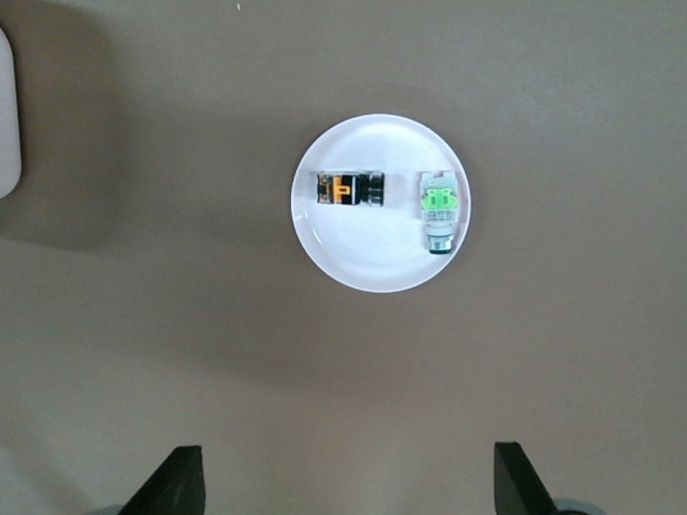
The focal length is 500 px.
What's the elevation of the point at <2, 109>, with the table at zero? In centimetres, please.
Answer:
3.8 cm.
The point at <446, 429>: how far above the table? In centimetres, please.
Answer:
0.0 cm.
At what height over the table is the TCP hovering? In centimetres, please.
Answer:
37.9 cm.
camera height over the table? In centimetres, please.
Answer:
51.4 cm.
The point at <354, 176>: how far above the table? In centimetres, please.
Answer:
3.3 cm.
